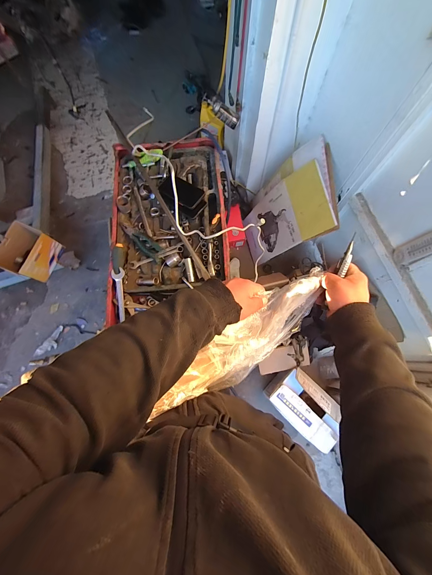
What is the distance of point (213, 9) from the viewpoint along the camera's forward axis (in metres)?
1.915

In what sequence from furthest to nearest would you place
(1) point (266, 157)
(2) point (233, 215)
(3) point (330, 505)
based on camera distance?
(2) point (233, 215)
(1) point (266, 157)
(3) point (330, 505)

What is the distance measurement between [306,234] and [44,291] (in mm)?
1618

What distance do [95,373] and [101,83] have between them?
8.939 feet

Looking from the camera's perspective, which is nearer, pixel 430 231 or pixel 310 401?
pixel 430 231

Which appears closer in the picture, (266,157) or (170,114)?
(266,157)

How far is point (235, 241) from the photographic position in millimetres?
1543

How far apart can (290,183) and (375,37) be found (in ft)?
1.717

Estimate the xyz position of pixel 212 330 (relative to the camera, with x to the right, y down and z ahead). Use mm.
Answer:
(-6, 69, 380)

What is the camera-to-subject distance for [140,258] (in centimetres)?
77.6

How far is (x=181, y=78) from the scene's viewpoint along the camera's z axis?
6.337 feet

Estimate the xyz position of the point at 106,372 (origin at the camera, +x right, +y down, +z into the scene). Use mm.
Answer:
(-134, 105, 288)

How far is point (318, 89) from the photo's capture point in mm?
1067

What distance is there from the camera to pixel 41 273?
4.395 feet

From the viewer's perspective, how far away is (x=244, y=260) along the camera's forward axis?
1.583 meters

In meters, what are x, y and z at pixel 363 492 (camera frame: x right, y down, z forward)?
(0.178, 0.248, 0.283)

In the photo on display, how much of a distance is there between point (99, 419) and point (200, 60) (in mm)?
2553

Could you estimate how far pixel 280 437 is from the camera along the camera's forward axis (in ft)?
1.285

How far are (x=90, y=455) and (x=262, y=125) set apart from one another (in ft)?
4.504

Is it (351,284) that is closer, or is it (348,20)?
(351,284)

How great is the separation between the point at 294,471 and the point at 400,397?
179 mm

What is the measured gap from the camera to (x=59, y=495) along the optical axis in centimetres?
18.9

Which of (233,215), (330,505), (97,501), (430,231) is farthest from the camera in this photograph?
(233,215)
